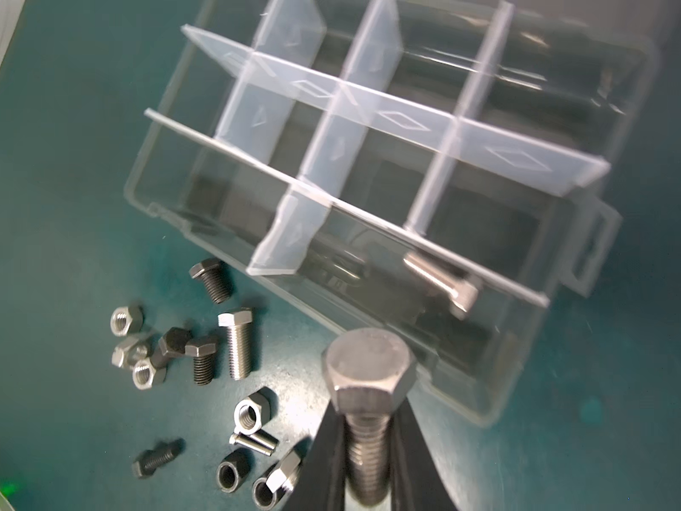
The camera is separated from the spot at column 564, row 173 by 5.7 inches.
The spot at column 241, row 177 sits 10.4 inches from the camera.
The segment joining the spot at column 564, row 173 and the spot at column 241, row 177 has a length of 9.5 inches.
